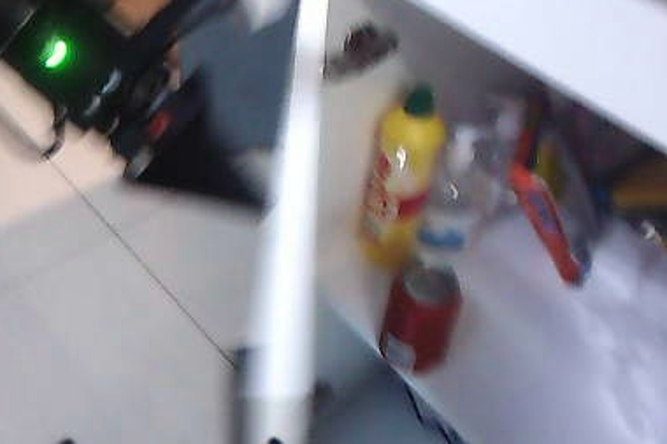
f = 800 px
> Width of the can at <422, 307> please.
6.1 centimeters
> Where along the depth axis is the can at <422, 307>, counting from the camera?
71.6 centimeters
